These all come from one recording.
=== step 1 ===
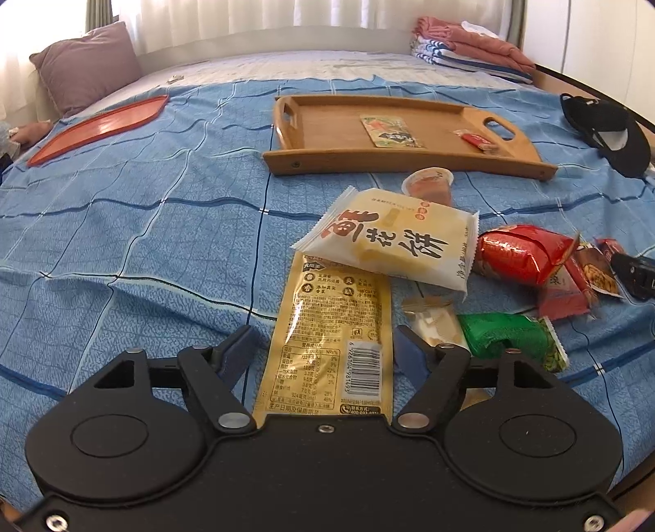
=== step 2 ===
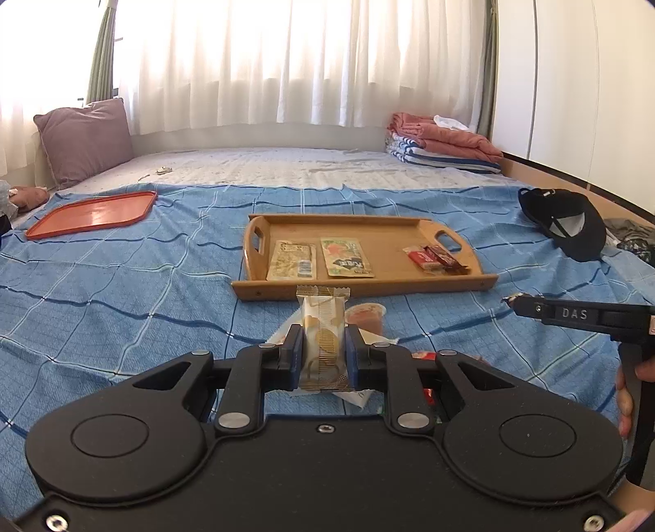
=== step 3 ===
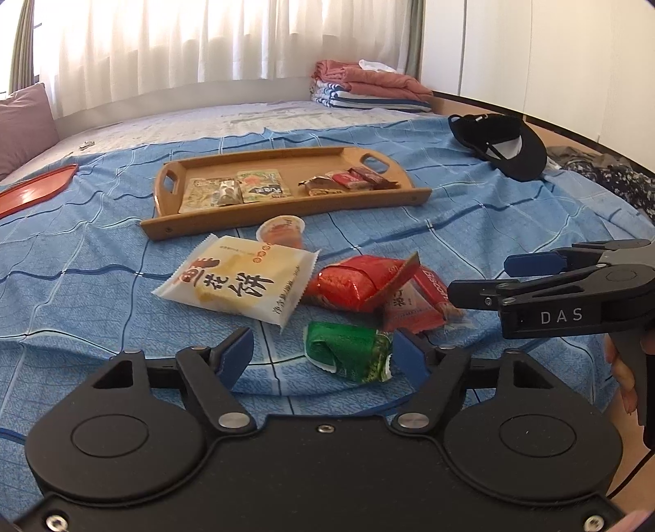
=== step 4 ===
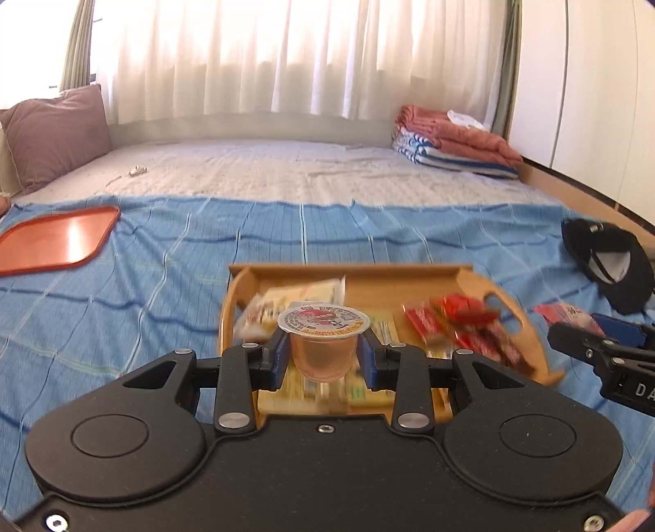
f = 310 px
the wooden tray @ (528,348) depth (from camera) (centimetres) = 30.2
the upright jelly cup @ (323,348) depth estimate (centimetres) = 12.8
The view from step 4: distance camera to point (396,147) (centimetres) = 150.0
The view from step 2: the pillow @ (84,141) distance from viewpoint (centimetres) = 101.0
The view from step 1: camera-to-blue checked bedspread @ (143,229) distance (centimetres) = 22.8
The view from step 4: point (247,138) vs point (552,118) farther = point (247,138)
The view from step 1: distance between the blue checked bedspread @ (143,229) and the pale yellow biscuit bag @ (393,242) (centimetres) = 20.3
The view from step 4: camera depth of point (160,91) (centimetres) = 119.1
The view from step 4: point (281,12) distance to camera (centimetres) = 109.0
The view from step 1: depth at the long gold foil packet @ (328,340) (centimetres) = 15.6
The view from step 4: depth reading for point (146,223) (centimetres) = 51.9
